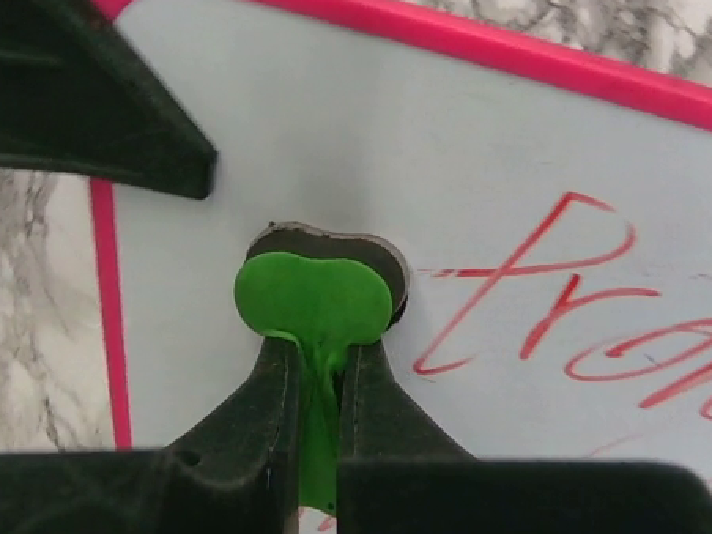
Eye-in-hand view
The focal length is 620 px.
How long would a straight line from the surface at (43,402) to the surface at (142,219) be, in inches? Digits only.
8

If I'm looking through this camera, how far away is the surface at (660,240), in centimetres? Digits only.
12

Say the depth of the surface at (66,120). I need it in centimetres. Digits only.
12

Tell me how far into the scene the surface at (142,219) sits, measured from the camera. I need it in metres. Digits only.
0.14

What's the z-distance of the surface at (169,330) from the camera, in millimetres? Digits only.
166

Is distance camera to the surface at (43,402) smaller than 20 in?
yes

